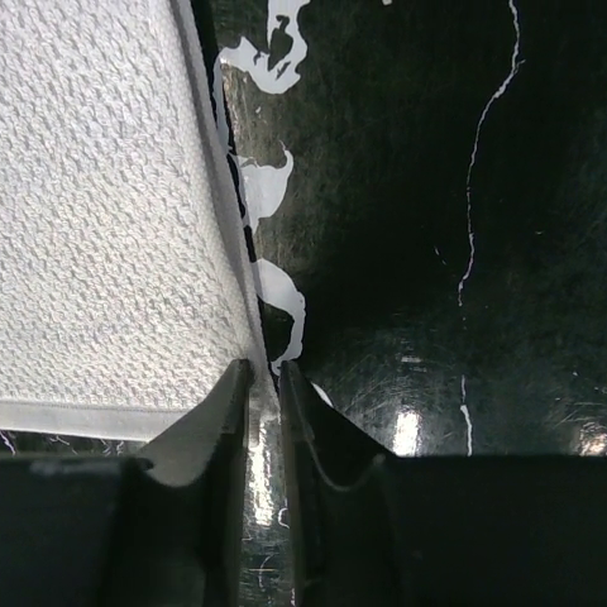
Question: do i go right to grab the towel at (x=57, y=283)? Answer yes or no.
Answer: no

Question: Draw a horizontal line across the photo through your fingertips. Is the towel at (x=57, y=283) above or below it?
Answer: above

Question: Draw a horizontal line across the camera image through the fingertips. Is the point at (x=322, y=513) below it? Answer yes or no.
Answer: yes

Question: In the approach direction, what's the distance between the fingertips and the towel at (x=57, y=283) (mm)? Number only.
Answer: 23

